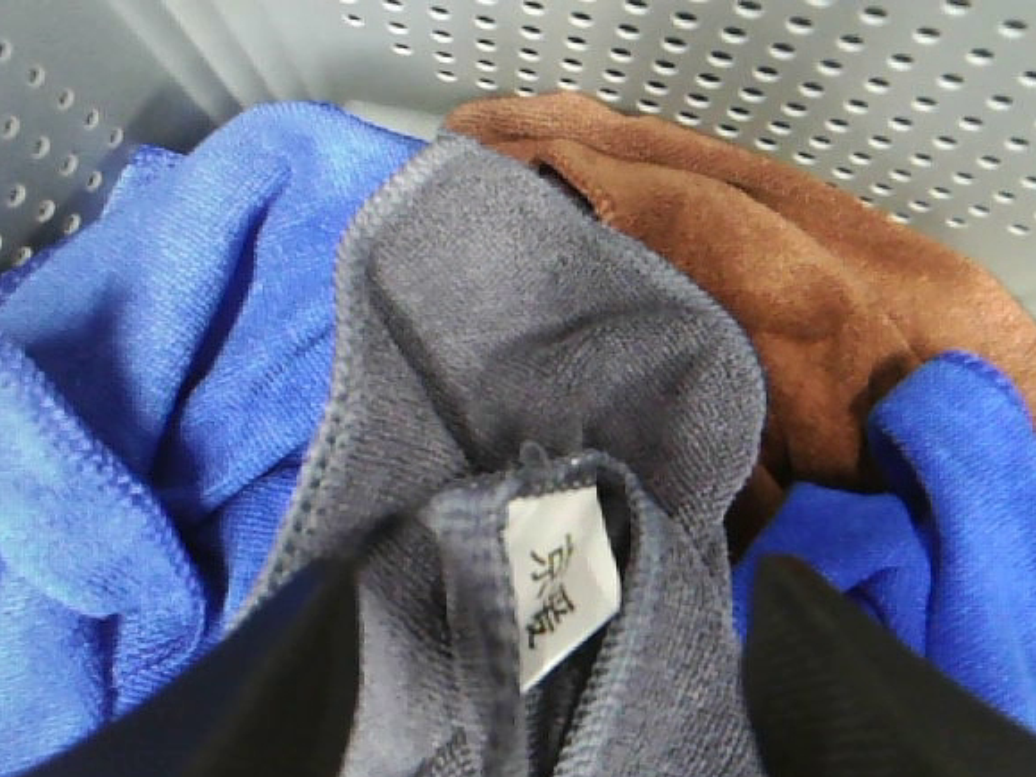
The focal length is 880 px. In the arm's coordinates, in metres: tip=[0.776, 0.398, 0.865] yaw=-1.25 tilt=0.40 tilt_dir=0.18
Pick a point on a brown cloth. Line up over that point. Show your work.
Brown cloth: pixel (845, 299)
Going straight down, the gripper lands at: (541, 598)
Offset right in the image ≈ 0.079 m
Offset up in the image ≈ 0.058 m
Image right, in the arm's axes = (cos(yaw), sin(yaw)) = (cos(-1.25), sin(-1.25)) = (0.315, -0.949)
Image up, in the arm's axes = (-sin(yaw), cos(yaw)) = (0.949, 0.315)
Move = offset right × image right + offset up × image up = 0.079 × (0.315, -0.949) + 0.058 × (0.949, 0.315) = (0.080, -0.057) m
New position = tip + move = (0.776, 0.398) + (0.080, -0.057) = (0.856, 0.341) m
Distance to move = √(0.080² + (-0.057)²) = 0.098 m
Lined up before moving (within 0.02 m)? 0.098 ≥ 0.02, so no
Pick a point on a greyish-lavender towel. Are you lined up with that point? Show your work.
Greyish-lavender towel: pixel (524, 352)
Going straight down, the gripper lands at: (541, 598)
Offset right in the image ≈ -0.001 m
Offset up in the image ≈ 0.040 m
Image right, in the arm's axes = (cos(yaw), sin(yaw)) = (cos(-1.25), sin(-1.25)) = (0.315, -0.949)
Image up, in the arm's axes = (-sin(yaw), cos(yaw)) = (0.949, 0.315)
Move = offset right × image right + offset up × image up = -0.001 × (0.315, -0.949) + 0.040 × (0.949, 0.315) = (0.038, 0.014) m
New position = tip + move = (0.776, 0.398) + (0.038, 0.014) = (0.814, 0.412) m
Distance to move = √(0.038² + 0.014²) = 0.040 m
Lined up (within 0.02 m)? 0.040 ≥ 0.02, so no
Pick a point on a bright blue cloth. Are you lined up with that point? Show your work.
Bright blue cloth: pixel (985, 561)
Going straight down, the gripper lands at: (541, 598)
Offset right in the image ≈ 0.086 m
Offset up in the image ≈ 0.002 m
Image right, in the arm's axes = (cos(yaw), sin(yaw)) = (cos(-1.25), sin(-1.25)) = (0.315, -0.949)
Image up, in the arm's axes = (-sin(yaw), cos(yaw)) = (0.949, 0.315)
Move = offset right × image right + offset up × image up = 0.086 × (0.315, -0.949) + 0.002 × (0.949, 0.315) = (0.029, -0.081) m
New position = tip + move = (0.776, 0.398) + (0.029, -0.081) = (0.805, 0.317) m
Distance to move = √(0.029² + (-0.081)²) = 0.086 m
Lined up (within 0.02 m)? 0.086 ≥ 0.02, so no
